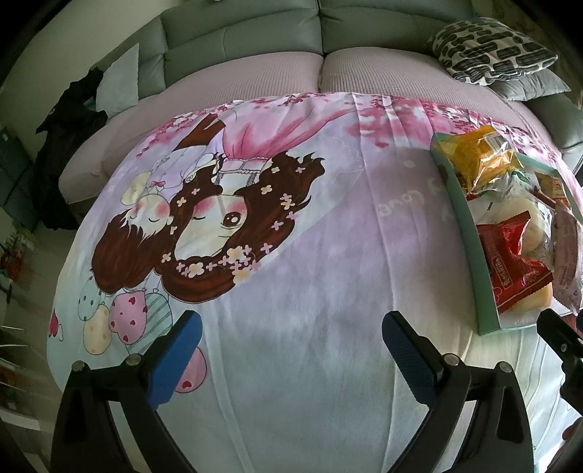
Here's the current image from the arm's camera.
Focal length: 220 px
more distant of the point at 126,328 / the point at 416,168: The point at 416,168
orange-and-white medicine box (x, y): No orange-and-white medicine box in view
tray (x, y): 470,233
